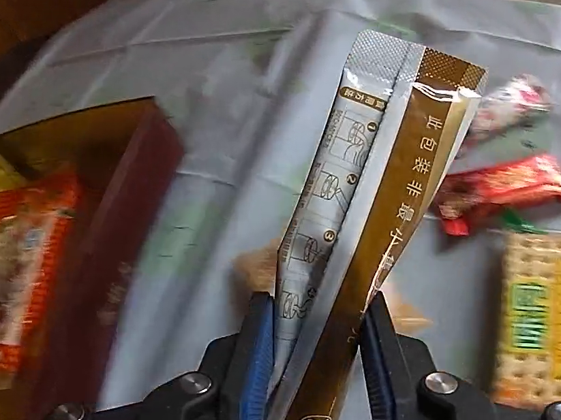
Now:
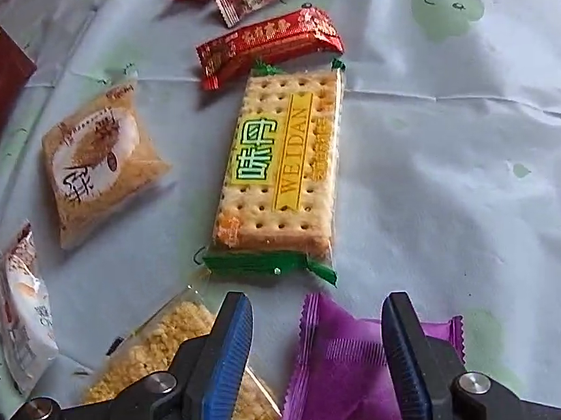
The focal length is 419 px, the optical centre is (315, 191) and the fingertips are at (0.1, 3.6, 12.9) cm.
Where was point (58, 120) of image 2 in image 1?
[260, 239]
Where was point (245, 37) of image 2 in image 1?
[488, 180]
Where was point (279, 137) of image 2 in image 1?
[550, 305]
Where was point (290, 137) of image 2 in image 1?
[559, 305]
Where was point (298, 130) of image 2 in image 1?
out of view
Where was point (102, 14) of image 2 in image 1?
[288, 108]
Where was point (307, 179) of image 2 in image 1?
out of view
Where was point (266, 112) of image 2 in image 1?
[535, 277]
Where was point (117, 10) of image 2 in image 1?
[305, 107]
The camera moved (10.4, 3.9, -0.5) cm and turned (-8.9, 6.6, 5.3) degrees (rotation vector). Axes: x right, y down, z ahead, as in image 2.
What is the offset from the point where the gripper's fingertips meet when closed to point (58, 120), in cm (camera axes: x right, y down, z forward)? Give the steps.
Same point in image 1: (260, 239)
Lens distortion: too large to triangulate
Depth by eye ≈ 23.1 cm
Right of the camera ≈ -16.6 cm
Down from the camera ≈ -4.6 cm
Offset = (right, down, depth) - fingertips = (-16.6, -4.6, 23.1) - (0.1, 3.6, 12.9) = (-16.7, -8.2, 10.2) cm
Between the fingers? no
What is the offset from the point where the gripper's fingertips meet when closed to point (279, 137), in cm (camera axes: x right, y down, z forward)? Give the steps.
Same point in image 1: (550, 305)
Lens distortion: too large to triangulate
Depth by eye ≈ 18.2 cm
Right of the camera = (x - centre x) × depth / focal length = (279 - 315) × 18.2 / 419 = -1.6 cm
Down from the camera = (y - centre y) × depth / focal length = (137 - 191) × 18.2 / 419 = -2.3 cm
Offset = (right, down, depth) - fingertips = (-1.6, -2.3, 18.2) - (0.1, 3.6, 12.9) = (-1.7, -5.9, 5.3) cm
Between the fingers? no
